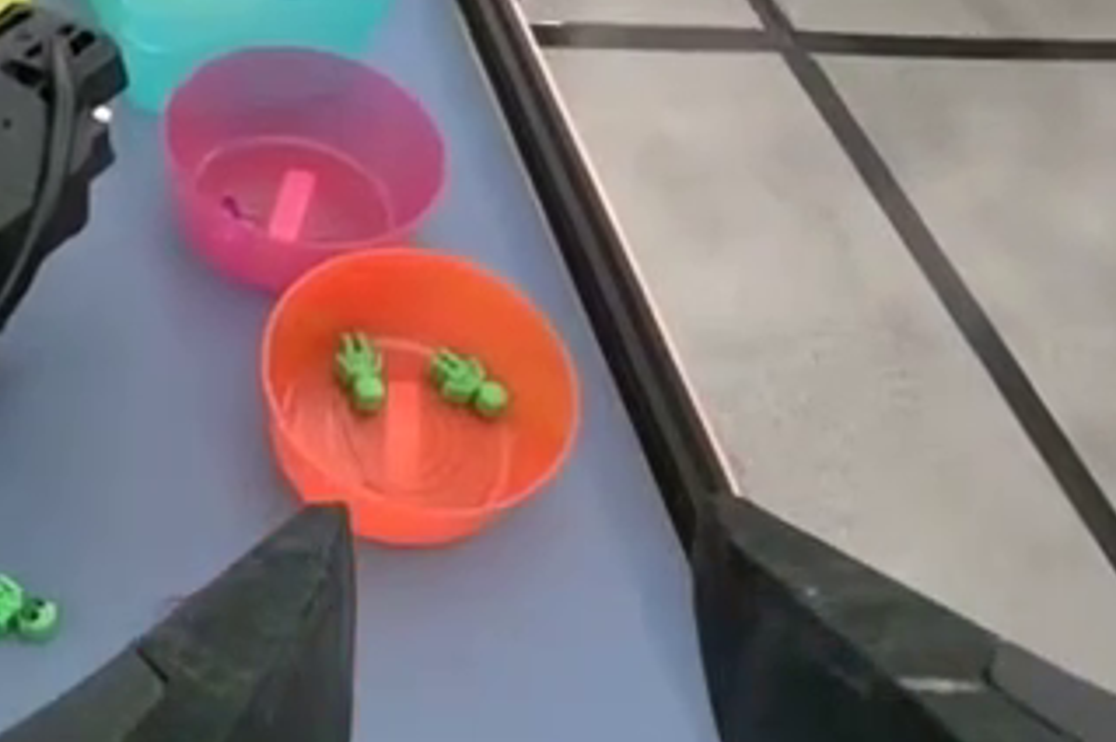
Say the depth of the round orange plastic bowl at column 428, row 467. Answer in a sentence.
The estimated depth of the round orange plastic bowl at column 428, row 467 from the camera is 0.441m.

the round orange plastic bowl at column 428, row 467 how wide
Answer in a sentence.
Side to side, the width of the round orange plastic bowl at column 428, row 467 is about 0.117m.

Looking at this photo, what's the depth of the pink bowl at column 302, row 138? Answer in a sentence.
The pink bowl at column 302, row 138 sits 0.526m from the camera.

Give an estimate of the distance between the pink bowl at column 302, row 138 and the round orange plastic bowl at column 428, row 467. Answer in a sentence.
A straight line from the pink bowl at column 302, row 138 to the round orange plastic bowl at column 428, row 467 would be 0.178m long.

